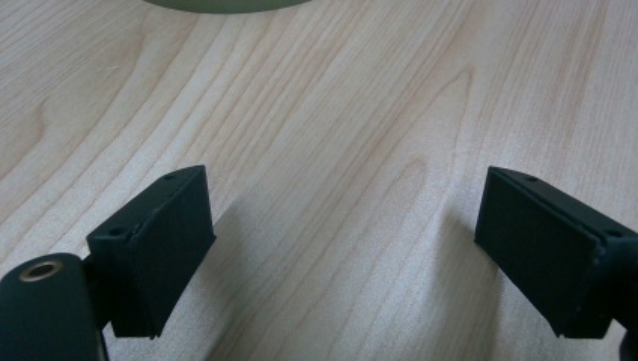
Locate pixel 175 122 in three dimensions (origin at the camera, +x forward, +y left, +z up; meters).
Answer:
(0.119, 0.052, 0.021)

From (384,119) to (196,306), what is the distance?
87 mm

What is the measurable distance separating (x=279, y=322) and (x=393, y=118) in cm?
7.9

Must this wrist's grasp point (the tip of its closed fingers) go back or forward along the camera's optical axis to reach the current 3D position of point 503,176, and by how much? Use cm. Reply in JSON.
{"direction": "back", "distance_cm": 3.1}

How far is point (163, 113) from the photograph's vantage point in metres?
0.120

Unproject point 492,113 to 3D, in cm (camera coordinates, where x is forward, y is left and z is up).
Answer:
(12.1, -6.5, 2.5)

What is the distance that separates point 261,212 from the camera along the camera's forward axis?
10.4 centimetres

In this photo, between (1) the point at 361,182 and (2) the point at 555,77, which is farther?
(2) the point at 555,77

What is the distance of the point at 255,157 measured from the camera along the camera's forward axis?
0.113 metres

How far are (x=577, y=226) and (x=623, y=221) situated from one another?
2.41 inches

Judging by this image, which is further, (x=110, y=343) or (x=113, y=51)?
(x=113, y=51)

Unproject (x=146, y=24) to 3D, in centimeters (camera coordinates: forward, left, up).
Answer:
(14.1, 7.5, 6.8)

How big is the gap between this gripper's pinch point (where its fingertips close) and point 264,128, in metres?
0.037

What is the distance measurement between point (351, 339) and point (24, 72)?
15.7cm

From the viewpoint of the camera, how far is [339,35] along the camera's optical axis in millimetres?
139

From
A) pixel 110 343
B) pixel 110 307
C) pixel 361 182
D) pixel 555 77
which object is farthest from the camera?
pixel 555 77

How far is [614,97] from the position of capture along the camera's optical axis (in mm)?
124

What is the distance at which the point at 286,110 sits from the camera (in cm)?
12.1

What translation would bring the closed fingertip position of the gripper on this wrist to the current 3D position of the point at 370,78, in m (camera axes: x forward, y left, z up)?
(0.017, -0.011, 0.042)

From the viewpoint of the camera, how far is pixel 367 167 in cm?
11.1

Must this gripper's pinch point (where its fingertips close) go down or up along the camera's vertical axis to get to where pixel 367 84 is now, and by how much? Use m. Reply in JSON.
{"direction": "up", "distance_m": 0.039}

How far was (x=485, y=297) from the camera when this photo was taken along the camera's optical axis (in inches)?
3.65

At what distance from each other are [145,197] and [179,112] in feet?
0.203

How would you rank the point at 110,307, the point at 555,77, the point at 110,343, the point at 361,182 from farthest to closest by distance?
the point at 555,77 → the point at 361,182 → the point at 110,343 → the point at 110,307

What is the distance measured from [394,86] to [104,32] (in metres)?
0.125

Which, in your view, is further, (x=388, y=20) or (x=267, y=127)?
(x=388, y=20)

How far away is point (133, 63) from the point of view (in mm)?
131
